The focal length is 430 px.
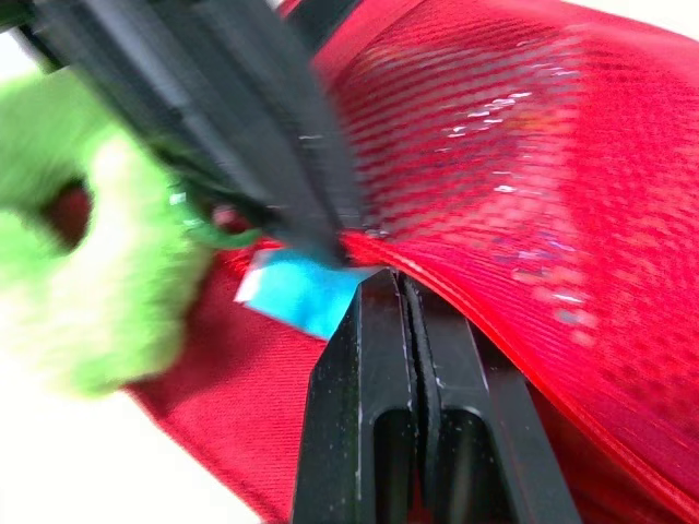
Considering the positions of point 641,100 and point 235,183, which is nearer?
point 235,183

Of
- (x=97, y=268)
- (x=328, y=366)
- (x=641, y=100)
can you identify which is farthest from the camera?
(x=641, y=100)

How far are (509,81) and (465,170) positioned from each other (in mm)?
35

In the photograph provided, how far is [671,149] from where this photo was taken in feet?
0.358

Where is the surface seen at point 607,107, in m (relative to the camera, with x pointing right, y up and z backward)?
(0.068, 0.041, -0.113)

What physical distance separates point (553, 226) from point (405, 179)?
3.4cm

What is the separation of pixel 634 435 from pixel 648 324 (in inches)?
0.99

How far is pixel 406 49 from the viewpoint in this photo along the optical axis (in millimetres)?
121

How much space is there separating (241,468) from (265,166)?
68mm

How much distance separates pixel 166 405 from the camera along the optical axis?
0.105 m

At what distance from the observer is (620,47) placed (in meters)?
0.122

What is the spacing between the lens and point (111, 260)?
9.1 centimetres

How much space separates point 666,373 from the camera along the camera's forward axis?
0.078 meters

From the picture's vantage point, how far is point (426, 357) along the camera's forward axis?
2.52 inches

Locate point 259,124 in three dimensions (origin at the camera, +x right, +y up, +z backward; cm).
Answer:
(-1.7, 2.5, -7.7)

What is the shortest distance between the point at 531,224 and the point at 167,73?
0.257 ft

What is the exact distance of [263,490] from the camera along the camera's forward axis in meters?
0.094

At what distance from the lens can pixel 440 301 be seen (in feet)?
0.236

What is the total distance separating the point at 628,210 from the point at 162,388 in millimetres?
119

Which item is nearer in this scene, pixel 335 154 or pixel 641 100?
pixel 335 154

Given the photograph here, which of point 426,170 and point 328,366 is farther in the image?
point 426,170

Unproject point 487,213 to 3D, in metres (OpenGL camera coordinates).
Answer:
(0.030, 0.011, -0.095)

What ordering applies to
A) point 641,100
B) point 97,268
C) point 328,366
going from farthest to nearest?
point 641,100 → point 97,268 → point 328,366
